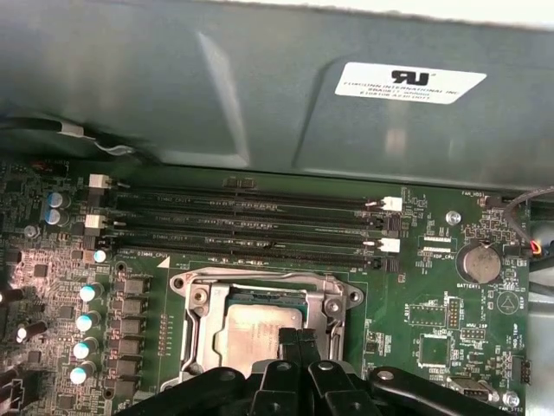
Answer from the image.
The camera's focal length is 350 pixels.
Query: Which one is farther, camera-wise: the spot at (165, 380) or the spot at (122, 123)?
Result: The spot at (165, 380) is the more distant one.
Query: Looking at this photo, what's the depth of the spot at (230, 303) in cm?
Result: That's 17.7 centimeters.
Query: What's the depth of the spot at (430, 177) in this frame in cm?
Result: Around 17.8 centimeters.
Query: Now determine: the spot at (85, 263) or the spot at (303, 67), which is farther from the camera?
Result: The spot at (85, 263) lies farther out.
